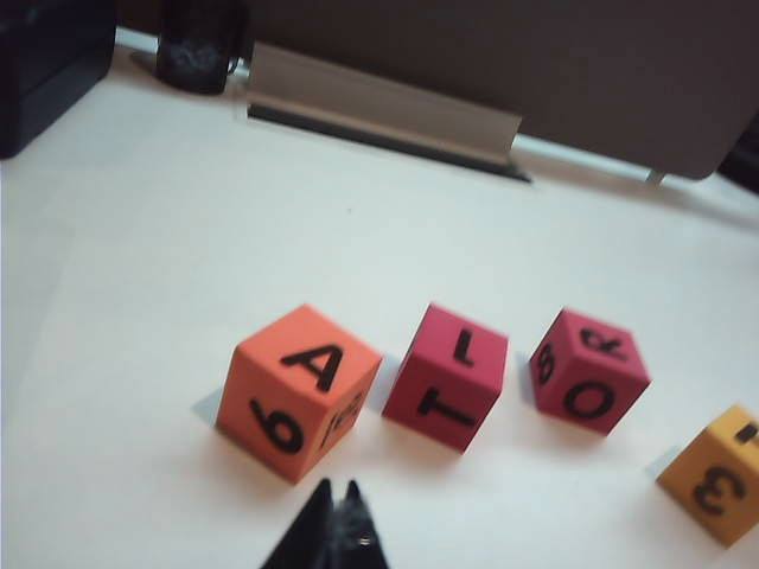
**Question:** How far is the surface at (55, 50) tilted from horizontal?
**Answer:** roughly 90°

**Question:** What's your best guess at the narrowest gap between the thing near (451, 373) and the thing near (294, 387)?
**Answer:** roughly 2.0 centimetres

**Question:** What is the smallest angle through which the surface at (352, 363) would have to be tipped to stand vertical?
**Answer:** roughly 88°

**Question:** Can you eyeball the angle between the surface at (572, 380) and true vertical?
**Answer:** roughly 1°

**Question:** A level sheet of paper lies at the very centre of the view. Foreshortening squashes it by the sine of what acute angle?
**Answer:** roughly 33°

